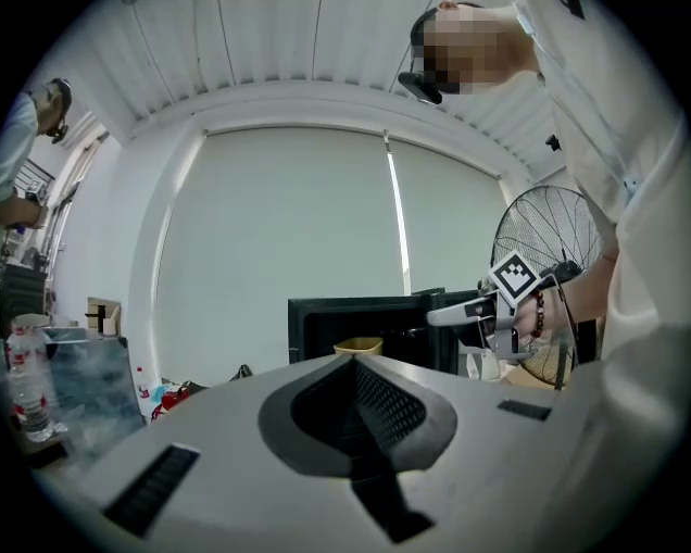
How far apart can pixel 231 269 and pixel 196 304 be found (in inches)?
12.71

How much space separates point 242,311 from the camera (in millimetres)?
847

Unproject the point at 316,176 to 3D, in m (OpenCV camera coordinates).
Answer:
(-0.207, -0.715, 1.058)

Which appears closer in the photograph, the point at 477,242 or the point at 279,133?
the point at 279,133

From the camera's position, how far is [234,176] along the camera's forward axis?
3.126ft

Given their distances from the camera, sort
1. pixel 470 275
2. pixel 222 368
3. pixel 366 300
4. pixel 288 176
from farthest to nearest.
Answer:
1. pixel 470 275
2. pixel 288 176
3. pixel 222 368
4. pixel 366 300

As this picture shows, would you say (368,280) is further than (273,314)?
Yes

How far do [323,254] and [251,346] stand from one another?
68.2cm

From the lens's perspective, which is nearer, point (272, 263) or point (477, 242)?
point (272, 263)

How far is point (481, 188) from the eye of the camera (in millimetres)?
1417

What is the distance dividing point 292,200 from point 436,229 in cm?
108.4

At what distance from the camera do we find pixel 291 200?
999 mm

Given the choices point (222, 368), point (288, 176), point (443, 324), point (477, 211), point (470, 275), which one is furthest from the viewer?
point (477, 211)

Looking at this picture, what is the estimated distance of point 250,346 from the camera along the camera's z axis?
823 mm

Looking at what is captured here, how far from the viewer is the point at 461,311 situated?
0.218 m

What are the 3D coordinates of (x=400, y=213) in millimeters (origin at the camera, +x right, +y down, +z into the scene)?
(402, -464, 1126)

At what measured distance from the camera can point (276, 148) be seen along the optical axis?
1.044 m

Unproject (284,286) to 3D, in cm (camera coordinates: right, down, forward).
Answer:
(-35.4, 5.7, 91.3)

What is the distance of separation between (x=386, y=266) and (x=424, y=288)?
319mm

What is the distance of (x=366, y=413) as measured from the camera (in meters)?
0.083

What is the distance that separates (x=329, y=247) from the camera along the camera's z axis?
99.6 centimetres

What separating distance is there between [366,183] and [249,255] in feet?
3.138

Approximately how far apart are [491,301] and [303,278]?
876 mm
